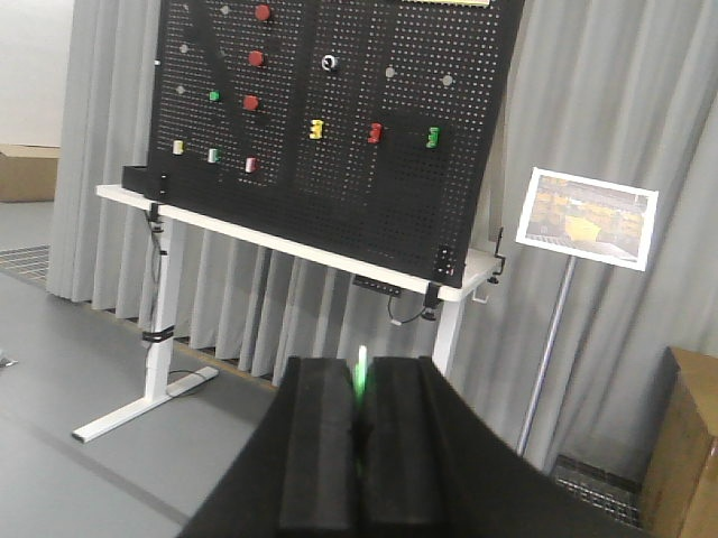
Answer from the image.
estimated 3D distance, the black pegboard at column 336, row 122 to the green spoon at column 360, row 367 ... 1.26 m.
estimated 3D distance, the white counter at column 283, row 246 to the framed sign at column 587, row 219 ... 0.75 m.
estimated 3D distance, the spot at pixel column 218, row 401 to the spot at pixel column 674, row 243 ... 1.68 m.
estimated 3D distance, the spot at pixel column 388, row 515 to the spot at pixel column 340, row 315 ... 2.08 m.
